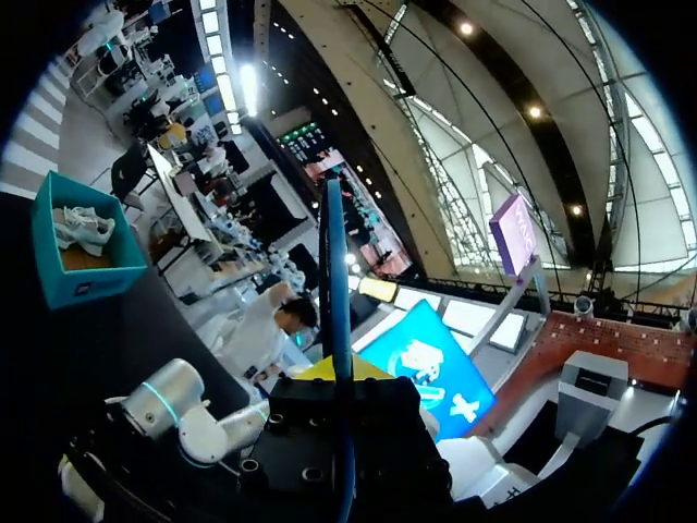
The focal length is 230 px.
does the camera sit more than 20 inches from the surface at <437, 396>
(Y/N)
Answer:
Y.
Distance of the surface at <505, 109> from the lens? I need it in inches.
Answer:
113 inches, roughly.
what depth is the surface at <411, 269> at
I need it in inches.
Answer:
Maybe 261 inches.
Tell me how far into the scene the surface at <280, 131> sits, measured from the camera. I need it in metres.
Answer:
5.83 metres, roughly.
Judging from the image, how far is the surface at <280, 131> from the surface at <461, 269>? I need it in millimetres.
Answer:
That's roughly 6479 millimetres.
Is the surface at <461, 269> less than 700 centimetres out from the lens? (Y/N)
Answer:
Y.
